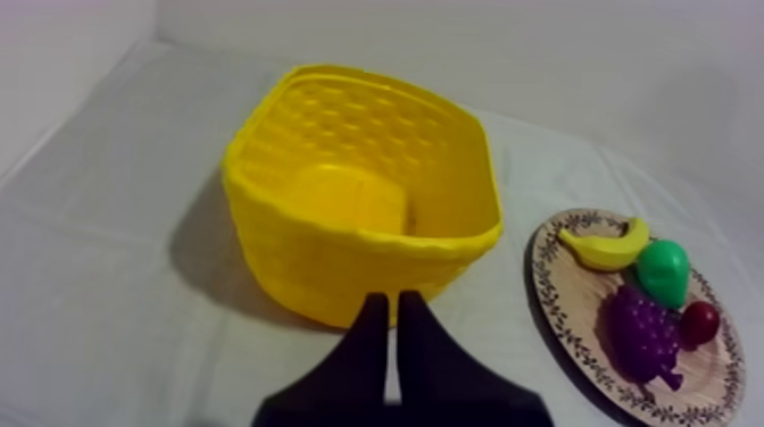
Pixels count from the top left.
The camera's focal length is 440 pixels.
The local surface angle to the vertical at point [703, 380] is 77°.
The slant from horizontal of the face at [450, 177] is 77°.
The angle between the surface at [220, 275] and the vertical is 90°.
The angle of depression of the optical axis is 39°.
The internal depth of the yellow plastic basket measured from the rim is 4.4 inches.
